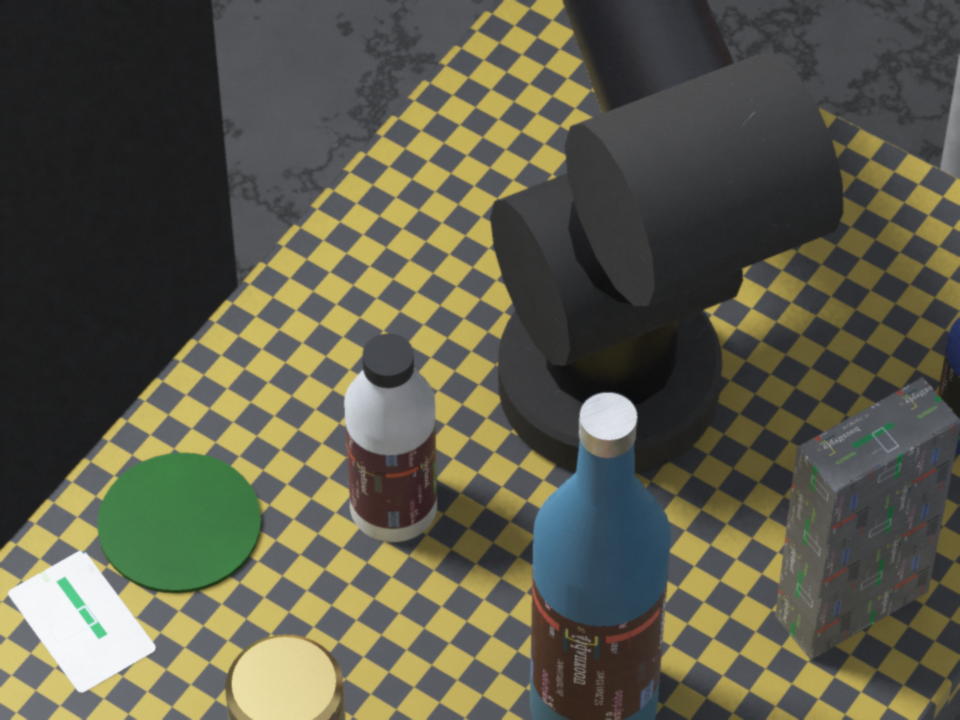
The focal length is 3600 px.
Comparing how far the bottle at (x=391, y=443) and the surface at (x=119, y=265) are from the camera, the farther is the surface at (x=119, y=265).
The camera is separated from the surface at (x=534, y=706) by 212 cm.
The distance from the camera to the surface at (x=146, y=631) is 217 cm.
Seen from the camera, the card at (x=81, y=621) lies at a depth of 217 cm.
